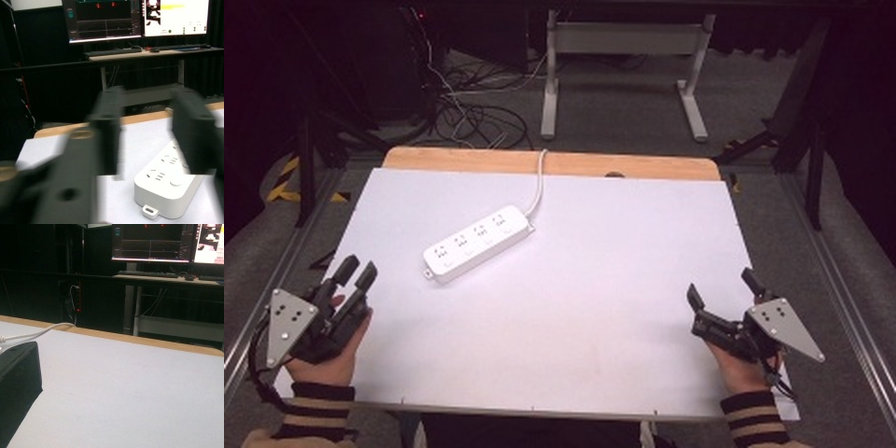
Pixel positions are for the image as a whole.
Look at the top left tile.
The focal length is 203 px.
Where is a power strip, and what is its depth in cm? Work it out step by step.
Pixel: (168, 179)
Edge pixels: (148, 164), (188, 205)
Size in pixels = sqrt((188 - 148)^2 + (205 - 164)^2) = 57 px
Physical size: about 7.5 cm
Depth = focal length * physical size / size in pixels = 203 * 7.5 / 57 = 26.7 cm
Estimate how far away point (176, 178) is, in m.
0.266
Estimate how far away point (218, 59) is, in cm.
272.8
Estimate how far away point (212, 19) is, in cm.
238.3
